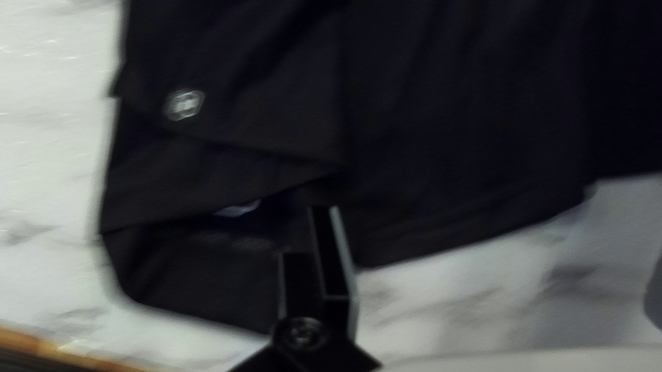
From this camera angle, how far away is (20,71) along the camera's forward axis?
380mm

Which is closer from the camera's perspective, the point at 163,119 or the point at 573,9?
the point at 163,119

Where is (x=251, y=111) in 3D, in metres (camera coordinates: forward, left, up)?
(0.378, 0.052, 0.048)

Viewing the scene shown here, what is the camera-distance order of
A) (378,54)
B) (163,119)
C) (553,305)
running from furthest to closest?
(553,305) → (378,54) → (163,119)

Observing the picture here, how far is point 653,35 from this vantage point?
0.425 metres

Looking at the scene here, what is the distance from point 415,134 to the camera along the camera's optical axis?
41.9 cm

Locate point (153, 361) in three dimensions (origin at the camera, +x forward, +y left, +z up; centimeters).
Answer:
(43.1, 13.6, -13.5)

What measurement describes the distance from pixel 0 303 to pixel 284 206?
22.6cm

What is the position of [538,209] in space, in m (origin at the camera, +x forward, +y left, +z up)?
(0.436, -0.144, -0.018)

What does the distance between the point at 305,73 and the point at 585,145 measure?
19.7cm

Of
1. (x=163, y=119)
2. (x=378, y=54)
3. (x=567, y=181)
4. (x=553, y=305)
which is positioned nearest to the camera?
(x=163, y=119)

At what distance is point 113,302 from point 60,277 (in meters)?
0.043

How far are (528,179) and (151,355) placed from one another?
303 millimetres

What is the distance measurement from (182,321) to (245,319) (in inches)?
2.06

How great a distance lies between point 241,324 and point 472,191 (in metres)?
0.189

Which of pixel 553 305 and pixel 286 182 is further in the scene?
pixel 553 305

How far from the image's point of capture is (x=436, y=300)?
0.447 m

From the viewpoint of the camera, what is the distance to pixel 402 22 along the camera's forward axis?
15.82 inches

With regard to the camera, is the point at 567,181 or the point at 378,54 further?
the point at 567,181

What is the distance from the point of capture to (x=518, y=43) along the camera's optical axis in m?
0.414

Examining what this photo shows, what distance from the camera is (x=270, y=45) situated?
370 mm

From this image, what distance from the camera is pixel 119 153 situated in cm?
38.8

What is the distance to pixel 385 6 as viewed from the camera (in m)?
0.398
